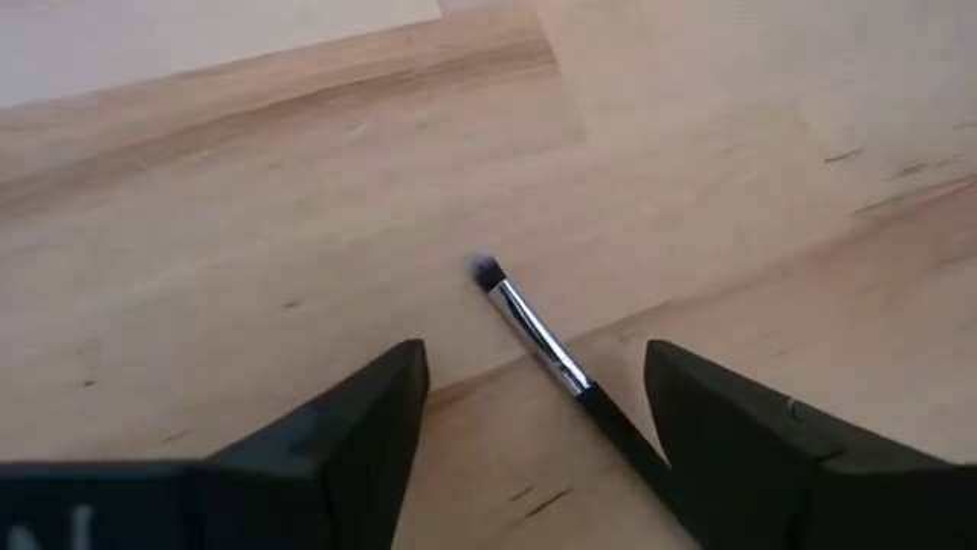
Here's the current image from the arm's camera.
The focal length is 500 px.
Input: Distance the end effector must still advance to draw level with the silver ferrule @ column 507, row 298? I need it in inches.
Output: 0.4 inches.
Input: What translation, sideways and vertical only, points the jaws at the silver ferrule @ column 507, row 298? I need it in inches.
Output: Left by 0.3 inches and up by 0.5 inches.
